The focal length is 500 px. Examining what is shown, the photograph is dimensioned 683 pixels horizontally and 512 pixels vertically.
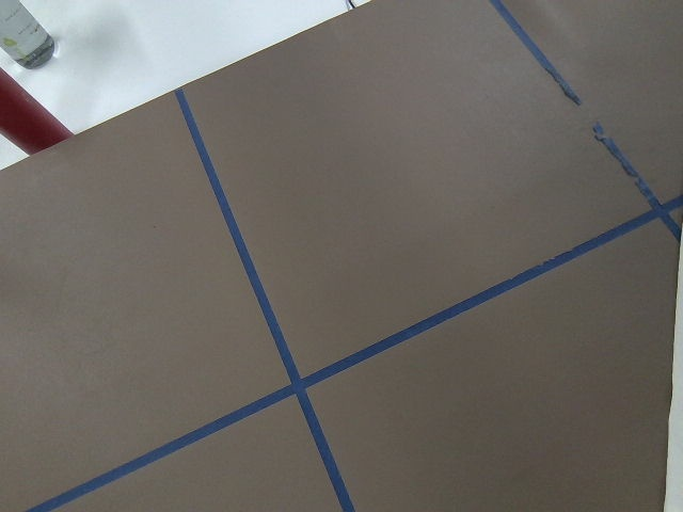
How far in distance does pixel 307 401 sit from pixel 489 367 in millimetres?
175

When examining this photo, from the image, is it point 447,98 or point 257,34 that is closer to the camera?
point 447,98

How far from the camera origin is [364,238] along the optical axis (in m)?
0.526

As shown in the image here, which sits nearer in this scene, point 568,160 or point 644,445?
point 644,445

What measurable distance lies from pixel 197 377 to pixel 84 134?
34.7cm

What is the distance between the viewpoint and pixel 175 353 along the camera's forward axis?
0.508 metres

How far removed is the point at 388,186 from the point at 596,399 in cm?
28.9

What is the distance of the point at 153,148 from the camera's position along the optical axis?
23.54 inches

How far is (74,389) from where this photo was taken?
50.8 cm

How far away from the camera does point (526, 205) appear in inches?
20.32

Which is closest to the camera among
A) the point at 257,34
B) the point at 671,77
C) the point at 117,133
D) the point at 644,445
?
the point at 644,445

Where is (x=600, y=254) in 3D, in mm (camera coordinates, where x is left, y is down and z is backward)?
(-255, -4, -490)

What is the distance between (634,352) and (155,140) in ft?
1.853

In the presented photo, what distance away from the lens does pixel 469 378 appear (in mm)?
465

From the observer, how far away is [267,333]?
0.503 metres

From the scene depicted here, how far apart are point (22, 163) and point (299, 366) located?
437mm

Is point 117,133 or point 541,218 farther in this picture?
point 117,133

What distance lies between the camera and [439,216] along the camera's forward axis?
52.4cm

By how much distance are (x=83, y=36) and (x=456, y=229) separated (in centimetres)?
69.6

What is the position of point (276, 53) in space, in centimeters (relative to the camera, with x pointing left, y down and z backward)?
(8.2, -25.8, -62.3)

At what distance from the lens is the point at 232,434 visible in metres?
0.473

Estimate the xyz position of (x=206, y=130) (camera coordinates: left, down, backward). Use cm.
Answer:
(16.3, -15.4, -59.7)

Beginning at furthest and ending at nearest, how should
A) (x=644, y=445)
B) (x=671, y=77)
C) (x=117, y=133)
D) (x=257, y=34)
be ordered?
(x=257, y=34) → (x=117, y=133) → (x=671, y=77) → (x=644, y=445)
